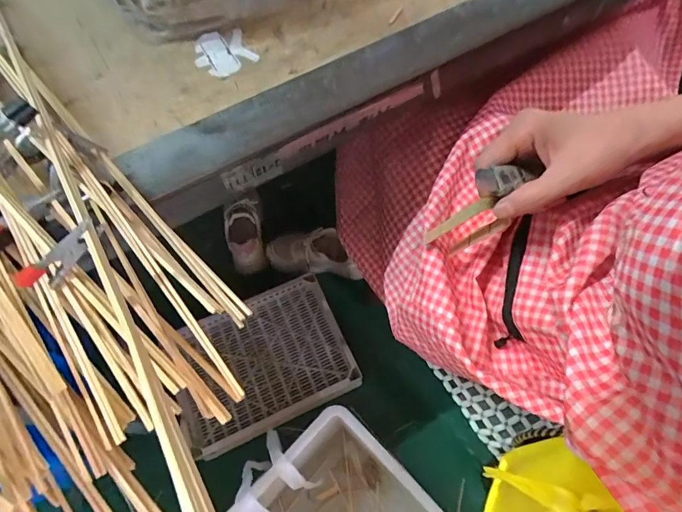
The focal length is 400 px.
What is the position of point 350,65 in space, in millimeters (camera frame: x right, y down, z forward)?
(9, -168, 353)

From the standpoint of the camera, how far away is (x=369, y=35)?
375mm

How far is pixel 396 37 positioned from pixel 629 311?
29.9 cm

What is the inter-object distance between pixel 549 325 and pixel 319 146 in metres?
0.23

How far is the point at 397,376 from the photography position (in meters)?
0.89

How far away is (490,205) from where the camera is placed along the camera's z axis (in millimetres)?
306

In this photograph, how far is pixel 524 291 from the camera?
0.32 metres

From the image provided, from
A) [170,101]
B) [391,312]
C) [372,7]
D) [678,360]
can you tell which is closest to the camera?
[678,360]

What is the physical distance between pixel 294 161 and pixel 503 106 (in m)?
0.24

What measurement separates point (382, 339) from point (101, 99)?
728 millimetres

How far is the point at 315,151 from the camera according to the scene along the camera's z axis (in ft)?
1.13

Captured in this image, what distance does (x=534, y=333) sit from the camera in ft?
1.02

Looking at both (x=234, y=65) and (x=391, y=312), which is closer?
(x=234, y=65)

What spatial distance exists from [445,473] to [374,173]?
0.66 m

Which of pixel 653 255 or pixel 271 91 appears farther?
pixel 271 91

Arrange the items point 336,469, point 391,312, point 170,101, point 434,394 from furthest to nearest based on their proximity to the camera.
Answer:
point 434,394 → point 336,469 → point 391,312 → point 170,101

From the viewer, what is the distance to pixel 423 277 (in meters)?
0.35

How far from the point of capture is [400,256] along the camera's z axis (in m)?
0.45

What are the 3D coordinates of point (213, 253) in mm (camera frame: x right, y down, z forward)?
(-284, -5, 893)

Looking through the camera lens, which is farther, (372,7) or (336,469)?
(336,469)

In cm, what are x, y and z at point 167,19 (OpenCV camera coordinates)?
(-15.4, -21.0, 35.5)

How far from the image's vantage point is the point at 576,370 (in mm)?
232
